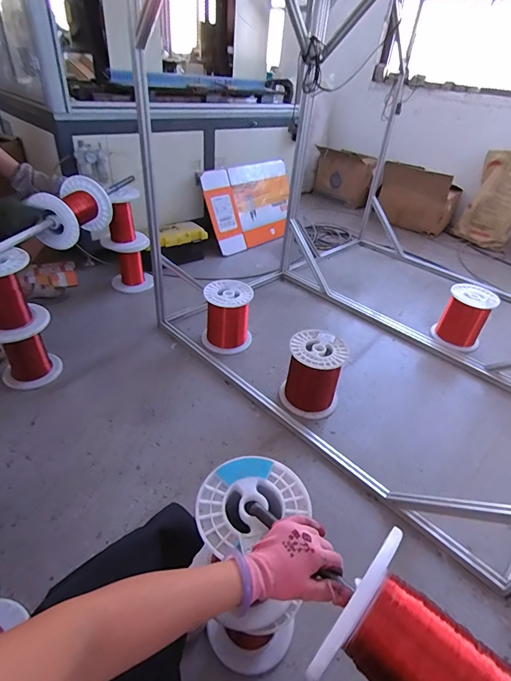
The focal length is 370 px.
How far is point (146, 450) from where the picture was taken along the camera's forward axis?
109.7cm

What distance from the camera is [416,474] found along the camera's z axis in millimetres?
1144

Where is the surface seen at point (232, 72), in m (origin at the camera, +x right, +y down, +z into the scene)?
(-0.137, -1.576, 2.160)

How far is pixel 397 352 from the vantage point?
1591 millimetres

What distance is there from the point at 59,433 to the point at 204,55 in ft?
6.937

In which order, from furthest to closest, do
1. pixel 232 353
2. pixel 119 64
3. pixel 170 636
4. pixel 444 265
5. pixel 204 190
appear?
pixel 444 265, pixel 204 190, pixel 119 64, pixel 232 353, pixel 170 636

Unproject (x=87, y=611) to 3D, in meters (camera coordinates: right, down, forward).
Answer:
(-0.147, 0.238, 0.322)

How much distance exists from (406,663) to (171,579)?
25.9 centimetres

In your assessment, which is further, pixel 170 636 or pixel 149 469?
pixel 149 469

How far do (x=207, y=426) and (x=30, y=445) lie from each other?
1.722 feet

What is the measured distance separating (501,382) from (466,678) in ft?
4.374

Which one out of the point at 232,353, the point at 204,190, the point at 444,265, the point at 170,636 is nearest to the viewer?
the point at 170,636

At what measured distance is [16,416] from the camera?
3.837 ft

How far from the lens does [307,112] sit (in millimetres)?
1599

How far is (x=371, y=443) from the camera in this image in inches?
48.70

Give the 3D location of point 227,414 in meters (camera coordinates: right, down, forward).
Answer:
(-0.093, 0.248, 1.235)

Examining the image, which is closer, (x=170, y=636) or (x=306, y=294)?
(x=170, y=636)

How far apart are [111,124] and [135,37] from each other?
713 mm

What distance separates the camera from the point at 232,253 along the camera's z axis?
223.1 cm

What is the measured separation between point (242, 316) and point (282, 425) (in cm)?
45.5

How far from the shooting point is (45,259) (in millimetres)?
1845

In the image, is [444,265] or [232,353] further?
[444,265]

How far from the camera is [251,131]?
7.007 ft
